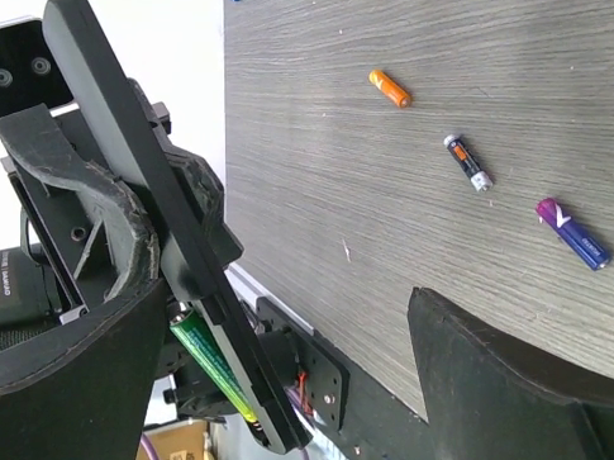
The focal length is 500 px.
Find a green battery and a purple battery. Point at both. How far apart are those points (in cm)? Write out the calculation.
Green battery: pixel (190, 330), depth ≈ 15.8 cm
Purple battery: pixel (551, 212), depth ≈ 25.0 cm
Offset across the image ≈ 16.8 cm
Depth offset = 25.0 − 15.8 = 9.2 cm
Straight-line distance = √(offset across the image² + depth offset²) = √(16.8² + 9.2²) = 19.2 cm
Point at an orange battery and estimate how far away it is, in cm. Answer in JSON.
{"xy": [379, 79], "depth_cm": 36.2}
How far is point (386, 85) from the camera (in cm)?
35.4
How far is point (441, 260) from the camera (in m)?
0.337
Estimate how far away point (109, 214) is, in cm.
15.2
